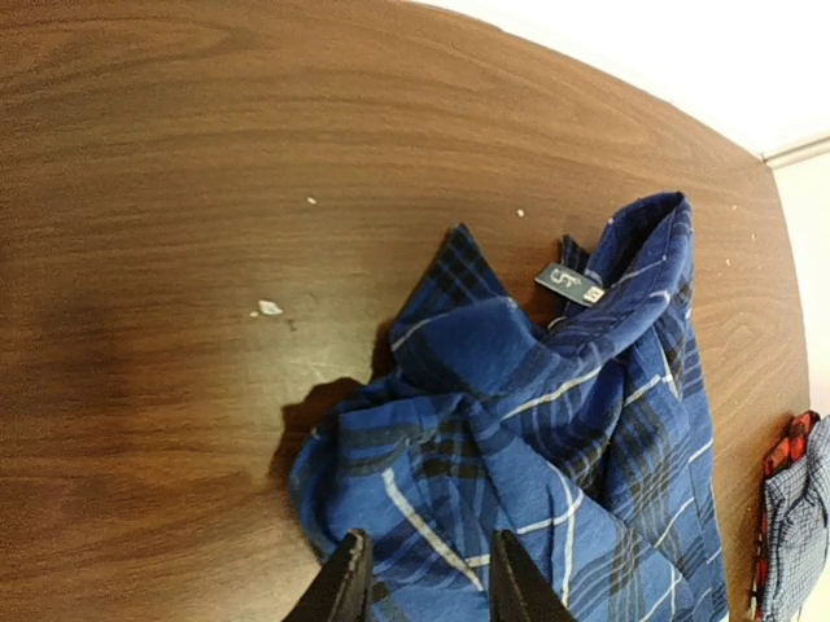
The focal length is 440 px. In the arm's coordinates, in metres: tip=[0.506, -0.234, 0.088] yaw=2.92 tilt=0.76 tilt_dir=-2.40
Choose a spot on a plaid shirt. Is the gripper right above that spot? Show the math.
Plaid shirt: at (558, 441)
Spot straight below the gripper: (352, 501)
Gap right in the image ≈ 0.104 m
Gap up in the image ≈ 0.015 m
Image right, in the arm's axes = (cos(yaw), sin(yaw)) = (cos(2.92), sin(2.92)) = (-0.976, 0.220)
Image up, in the arm's axes = (-sin(yaw), cos(yaw)) = (-0.220, -0.976)
Move = gap right × image right + gap up × image up = 0.104 × (-0.976, 0.220) + 0.015 × (-0.220, -0.976) = (-0.105, 0.008) m
New position = tip + move = (0.506, -0.234) + (-0.105, 0.008) = (0.401, -0.226) m
Length of the move = √((-0.105)² + 0.008²) = 0.105 m
Lined up (within 0.02 m)? 0.105 ≥ 0.02, so no
